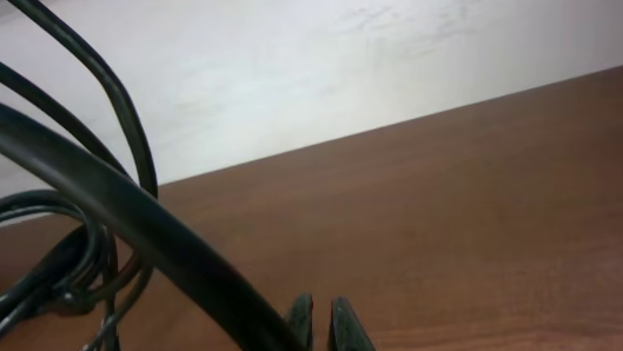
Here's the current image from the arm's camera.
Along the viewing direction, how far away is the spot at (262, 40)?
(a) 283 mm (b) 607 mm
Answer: (b) 607 mm
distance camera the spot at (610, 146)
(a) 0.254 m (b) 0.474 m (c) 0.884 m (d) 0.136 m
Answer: (b) 0.474 m
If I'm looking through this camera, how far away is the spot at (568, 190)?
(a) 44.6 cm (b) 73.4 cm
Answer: (a) 44.6 cm
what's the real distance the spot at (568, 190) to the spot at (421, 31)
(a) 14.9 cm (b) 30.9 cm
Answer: (b) 30.9 cm
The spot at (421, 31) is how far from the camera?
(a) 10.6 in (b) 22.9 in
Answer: (b) 22.9 in
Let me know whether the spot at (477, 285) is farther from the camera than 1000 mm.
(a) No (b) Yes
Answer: (a) No
